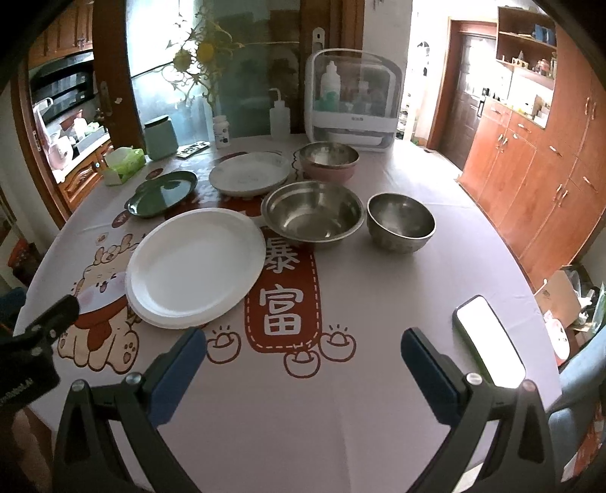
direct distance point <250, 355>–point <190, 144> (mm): 788
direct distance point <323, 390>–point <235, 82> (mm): 824
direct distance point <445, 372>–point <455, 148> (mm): 3354
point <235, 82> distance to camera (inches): 22
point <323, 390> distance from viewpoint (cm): 22
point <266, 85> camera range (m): 0.58
